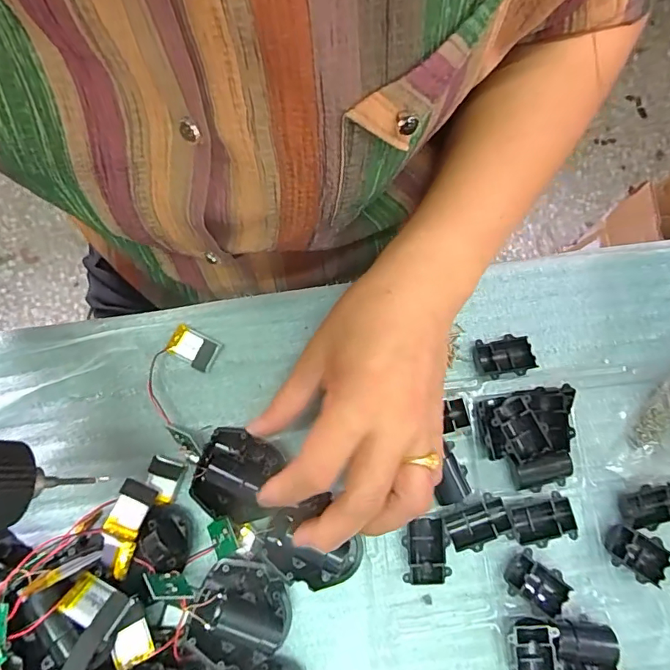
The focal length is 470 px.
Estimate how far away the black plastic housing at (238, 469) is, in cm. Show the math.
Edges: (241, 427), (216, 518)
Real size: about 5.8 cm
Size in pixels = sqrt((241 - 216)^2 + (518 - 427)^2) = 94 px
Distance = focal length * real size / size in pixels = 470 * 5.8 / 94 = 29.0 cm
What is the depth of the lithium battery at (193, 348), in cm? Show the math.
Edges: (170, 336), (214, 360)
Real size: about 3.3 cm
Size in pixels = sqrt((214 - 170)^2 + (360 - 336)^2) = 50 px
Distance = focal length * real size / size in pixels = 470 * 3.3 / 50 = 31.0 cm
